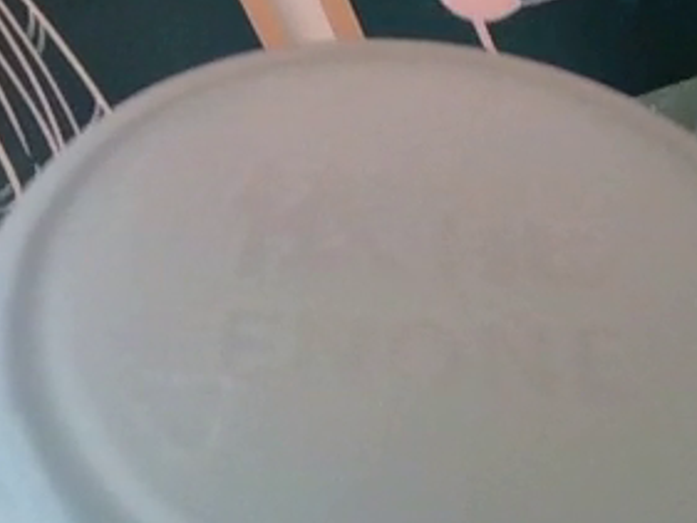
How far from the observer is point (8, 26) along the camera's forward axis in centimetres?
40.8

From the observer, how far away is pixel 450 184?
0.221 ft

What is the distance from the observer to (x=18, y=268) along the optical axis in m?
0.06

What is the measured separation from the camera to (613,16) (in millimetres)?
331

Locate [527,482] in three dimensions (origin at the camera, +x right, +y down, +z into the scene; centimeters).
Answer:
(1.0, 1.2, 5.4)

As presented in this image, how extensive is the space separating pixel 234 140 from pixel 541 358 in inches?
1.05

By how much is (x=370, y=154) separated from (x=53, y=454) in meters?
0.03

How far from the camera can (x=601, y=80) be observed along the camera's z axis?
0.35m

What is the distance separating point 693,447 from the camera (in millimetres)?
56

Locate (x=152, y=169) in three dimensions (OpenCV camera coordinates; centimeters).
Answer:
(-1.4, -0.6, 6.8)

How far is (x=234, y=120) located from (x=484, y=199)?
19 millimetres

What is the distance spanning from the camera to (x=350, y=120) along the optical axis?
2.81 inches

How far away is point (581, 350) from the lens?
0.06m

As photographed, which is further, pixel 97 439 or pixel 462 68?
pixel 462 68

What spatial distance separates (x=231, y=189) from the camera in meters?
0.07

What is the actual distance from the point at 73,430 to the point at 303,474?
0.043 ft

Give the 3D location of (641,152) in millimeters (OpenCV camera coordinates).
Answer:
(21, -8, 70)
